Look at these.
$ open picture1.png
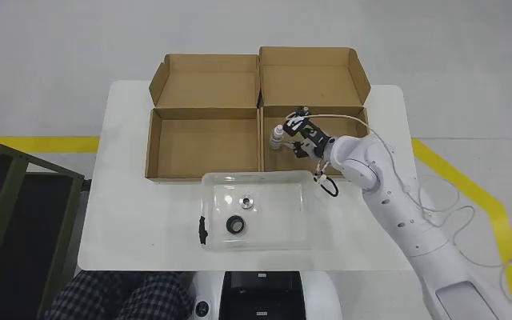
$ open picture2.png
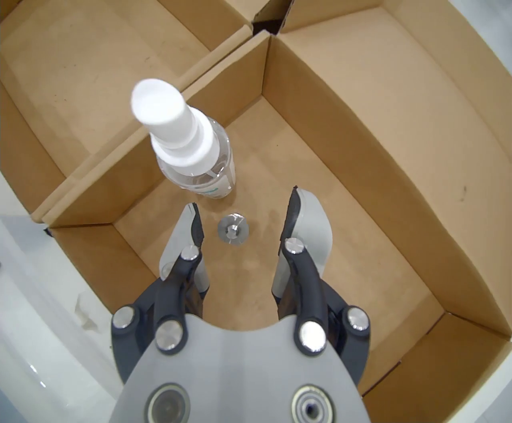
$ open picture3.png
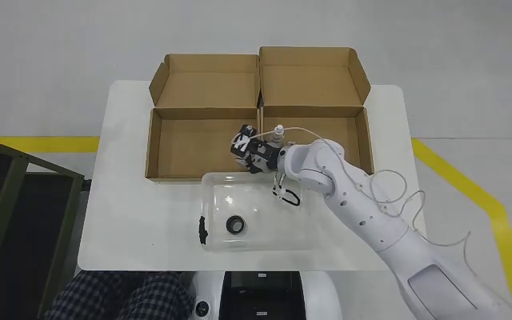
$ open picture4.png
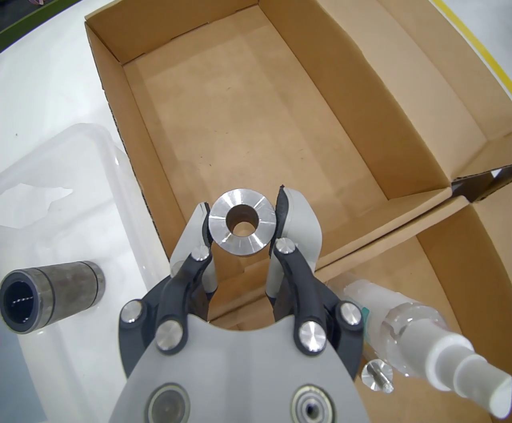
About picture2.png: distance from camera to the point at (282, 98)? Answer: 171 mm
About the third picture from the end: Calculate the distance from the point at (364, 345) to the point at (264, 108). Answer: 197 mm
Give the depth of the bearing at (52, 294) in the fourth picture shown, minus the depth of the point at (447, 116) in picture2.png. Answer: -25 mm
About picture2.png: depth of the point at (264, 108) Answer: 192 mm
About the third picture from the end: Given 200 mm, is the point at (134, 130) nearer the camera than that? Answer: yes
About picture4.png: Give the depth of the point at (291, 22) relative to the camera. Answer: 198 mm
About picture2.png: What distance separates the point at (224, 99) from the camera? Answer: 155 mm
